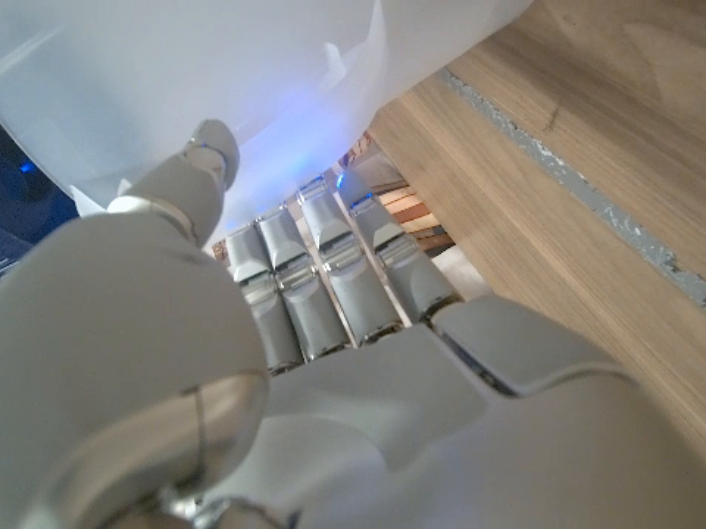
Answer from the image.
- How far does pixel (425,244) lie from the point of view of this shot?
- About 0.561 m from the camera.
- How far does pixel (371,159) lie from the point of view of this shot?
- About 0.658 m from the camera.
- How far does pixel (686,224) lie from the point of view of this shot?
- About 0.202 m from the camera.
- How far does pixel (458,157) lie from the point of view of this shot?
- About 0.403 m from the camera.
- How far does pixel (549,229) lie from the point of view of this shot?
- About 0.316 m from the camera.
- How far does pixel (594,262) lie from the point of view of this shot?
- About 0.283 m from the camera.
